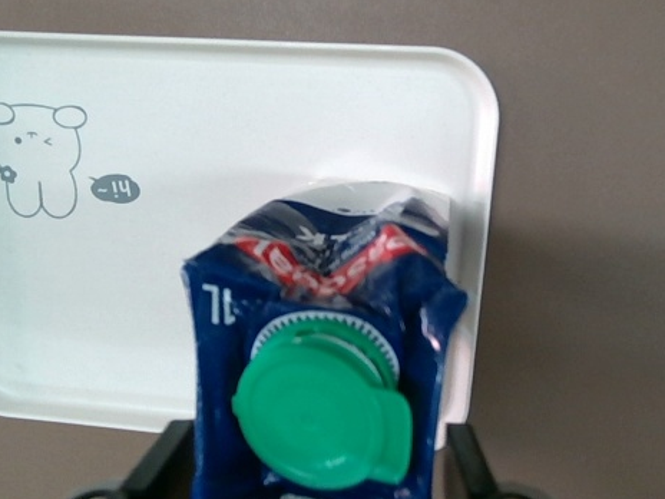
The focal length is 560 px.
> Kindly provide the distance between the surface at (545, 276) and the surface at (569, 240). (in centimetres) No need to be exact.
2 cm
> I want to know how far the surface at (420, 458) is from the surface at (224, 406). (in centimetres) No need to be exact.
4 cm
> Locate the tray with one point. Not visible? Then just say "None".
(115, 294)
